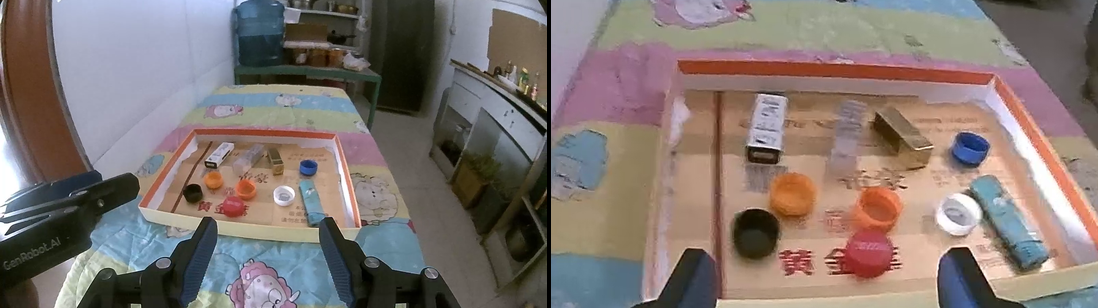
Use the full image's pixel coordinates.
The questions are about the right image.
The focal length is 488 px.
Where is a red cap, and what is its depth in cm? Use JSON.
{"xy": [868, 253], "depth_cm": 29.0}
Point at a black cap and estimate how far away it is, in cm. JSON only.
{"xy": [756, 232], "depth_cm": 29.3}
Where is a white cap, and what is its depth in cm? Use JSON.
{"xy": [960, 212], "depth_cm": 33.5}
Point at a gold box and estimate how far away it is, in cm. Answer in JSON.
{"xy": [903, 135], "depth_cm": 37.1}
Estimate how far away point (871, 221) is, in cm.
31.0
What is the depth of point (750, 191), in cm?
32.5
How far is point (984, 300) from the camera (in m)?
0.09
